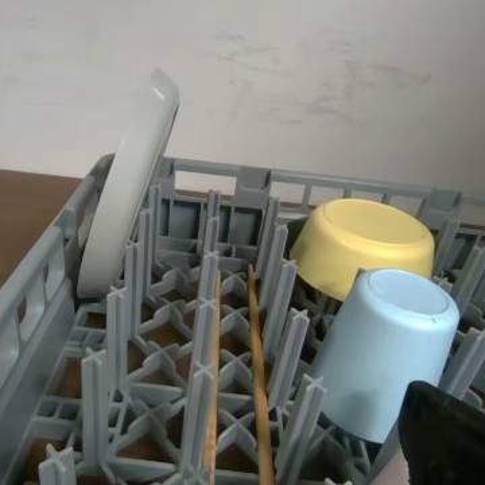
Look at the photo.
Q1. I need the length of the light-blue cup @ (384, 350).
A. 57 mm B. 102 mm C. 181 mm D. 322 mm
A1. B

Q2. Straight-line distance, the light-blue cup @ (384, 350) to the yellow bowl @ (360, 235)?
A. 80 mm B. 53 mm C. 121 mm D. 35 mm
A2. C

Q3. the depth at the yellow bowl @ (360, 235)?
A. 334 mm B. 709 mm C. 3191 mm D. 1504 mm
A3. A

